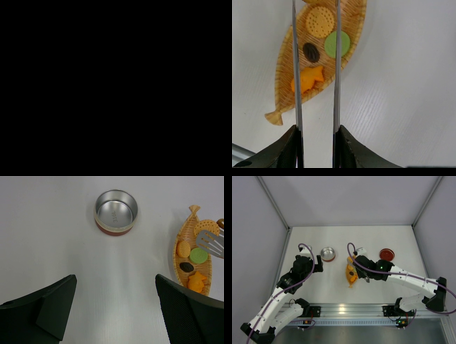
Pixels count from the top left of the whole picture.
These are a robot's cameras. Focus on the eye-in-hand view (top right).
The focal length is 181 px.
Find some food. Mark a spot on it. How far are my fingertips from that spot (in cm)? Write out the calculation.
Where the fingertips would meet: at (317, 127), depth ≈ 14.9 cm
Food: at (319, 21), depth ≈ 28.3 cm
Forward = object depth − fingertip depth = 28.3 − 14.9 = 13.4 cm
Right of the fingertips ≈ 0.0 cm
Down from the fingertips ≈ -14.8 cm
Straight-line distance = √(forward² + right² + down²) = √(13.4² + 0.0² + (-14.8)²) = 20.0 cm
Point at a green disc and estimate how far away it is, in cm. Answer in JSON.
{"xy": [345, 43], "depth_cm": 28.5}
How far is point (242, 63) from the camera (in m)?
0.320
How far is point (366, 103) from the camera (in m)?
0.331
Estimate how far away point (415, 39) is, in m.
0.314
